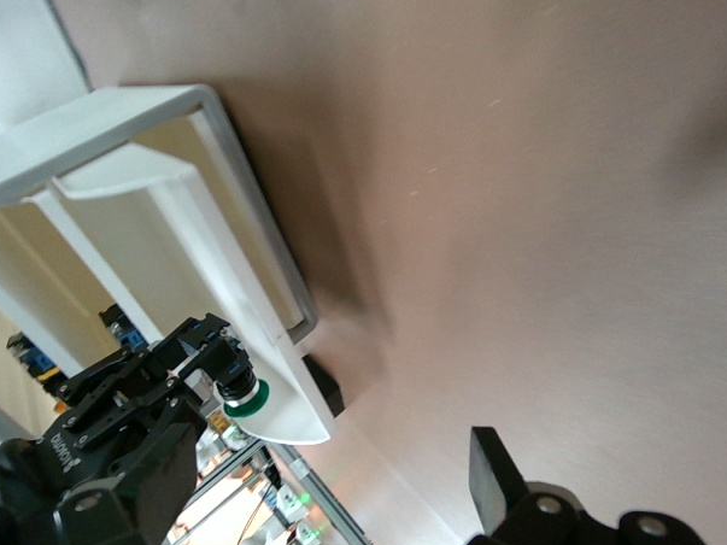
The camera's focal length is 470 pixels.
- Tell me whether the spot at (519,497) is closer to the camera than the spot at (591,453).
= yes
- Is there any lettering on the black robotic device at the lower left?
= Yes, white lettering is visible on the black device.
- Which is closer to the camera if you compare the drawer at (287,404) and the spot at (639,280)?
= spot at (639,280)
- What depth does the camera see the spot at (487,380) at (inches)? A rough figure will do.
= 13
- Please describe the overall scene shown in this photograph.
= A tilted view shows a white unit with a grey-edged opening and a curved white compartment protruding from it, resting against a broad, plain brownish surface. A black robotic device with a green circular tip is positioned beside the compartment at the lower left, and dark gripper parts appear at the lower right. Metal framing and assorted equipment are visible in the background at the bottom.
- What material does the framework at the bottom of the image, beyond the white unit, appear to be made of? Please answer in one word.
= Metal
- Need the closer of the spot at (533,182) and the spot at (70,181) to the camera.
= spot at (533,182)
